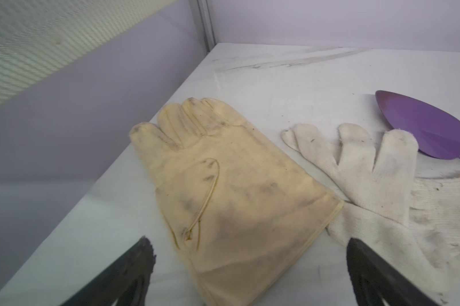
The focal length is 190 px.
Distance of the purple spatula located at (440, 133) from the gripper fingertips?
24.0 centimetres
